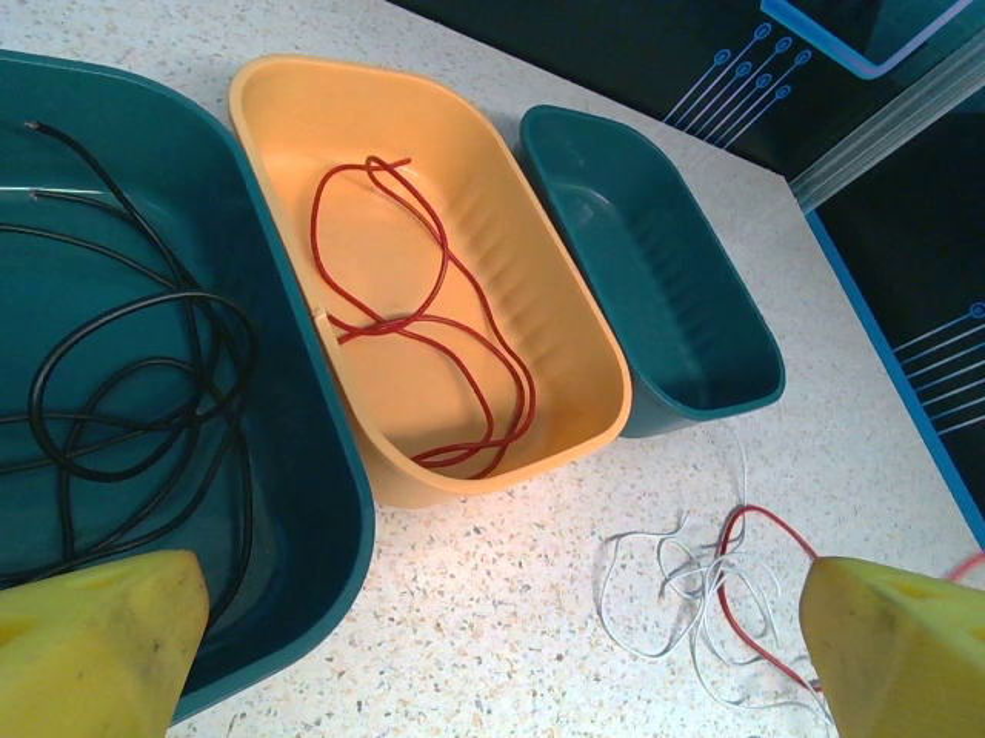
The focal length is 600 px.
Of the two upright gridlines in a rule-of-thirds overlay, which one, right or left, is more distant from the dark teal tray at (702, 354)?
Answer:
left
In a left-to-right scan of the image, is the dark teal tray at (702, 354) met before or after the midpoint?
Answer:
after
